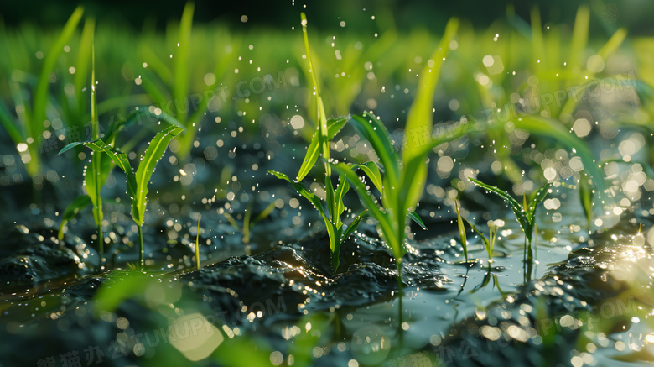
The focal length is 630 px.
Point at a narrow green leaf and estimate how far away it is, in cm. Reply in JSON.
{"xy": [423, 120], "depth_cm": 32.3}
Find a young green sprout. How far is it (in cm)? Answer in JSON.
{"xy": [396, 165], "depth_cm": 31.8}
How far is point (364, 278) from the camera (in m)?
0.340
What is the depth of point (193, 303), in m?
0.302
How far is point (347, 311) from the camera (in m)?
0.313
